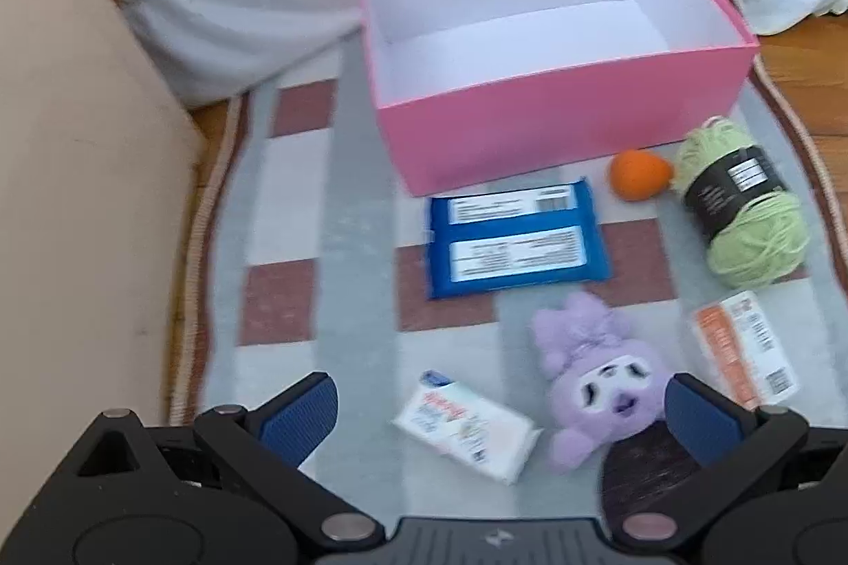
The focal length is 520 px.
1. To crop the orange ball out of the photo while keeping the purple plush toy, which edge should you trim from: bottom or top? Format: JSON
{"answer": "top"}
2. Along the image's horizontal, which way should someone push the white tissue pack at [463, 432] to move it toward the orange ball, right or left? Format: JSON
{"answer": "right"}
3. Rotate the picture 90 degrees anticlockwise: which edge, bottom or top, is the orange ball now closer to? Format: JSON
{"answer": "top"}
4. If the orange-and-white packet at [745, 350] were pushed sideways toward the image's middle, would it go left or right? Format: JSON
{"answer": "left"}
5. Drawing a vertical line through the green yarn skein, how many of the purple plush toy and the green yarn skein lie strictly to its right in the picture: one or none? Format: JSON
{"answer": "none"}
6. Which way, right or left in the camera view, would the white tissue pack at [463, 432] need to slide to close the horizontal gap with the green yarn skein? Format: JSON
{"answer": "right"}
